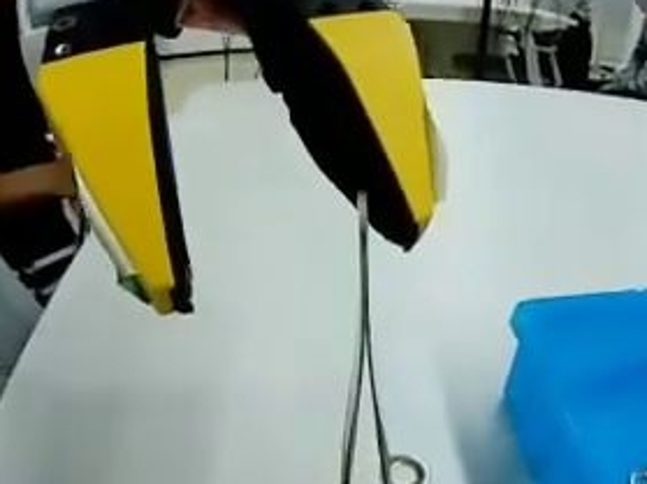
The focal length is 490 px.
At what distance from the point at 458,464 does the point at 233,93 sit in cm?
57.5

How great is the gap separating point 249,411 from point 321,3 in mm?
176

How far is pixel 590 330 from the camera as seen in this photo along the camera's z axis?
0.650ft

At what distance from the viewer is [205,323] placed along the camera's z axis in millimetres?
265

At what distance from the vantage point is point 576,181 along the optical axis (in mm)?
411

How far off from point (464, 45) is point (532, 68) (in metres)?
0.50

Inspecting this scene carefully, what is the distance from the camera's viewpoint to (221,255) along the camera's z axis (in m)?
0.32

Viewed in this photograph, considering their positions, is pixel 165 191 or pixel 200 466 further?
pixel 200 466

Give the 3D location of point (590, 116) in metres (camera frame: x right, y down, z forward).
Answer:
(0.363, -0.180, 0.590)

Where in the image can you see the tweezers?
(362, 336)

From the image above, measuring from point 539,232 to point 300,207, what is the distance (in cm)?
18.0

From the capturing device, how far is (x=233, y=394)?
222 millimetres

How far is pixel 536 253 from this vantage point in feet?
1.03

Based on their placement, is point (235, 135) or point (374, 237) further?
point (235, 135)

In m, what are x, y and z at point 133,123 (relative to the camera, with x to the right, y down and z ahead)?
(-0.033, -0.021, 0.079)

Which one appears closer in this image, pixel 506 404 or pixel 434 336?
pixel 506 404

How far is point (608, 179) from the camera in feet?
1.38

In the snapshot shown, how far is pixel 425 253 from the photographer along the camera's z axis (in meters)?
0.32
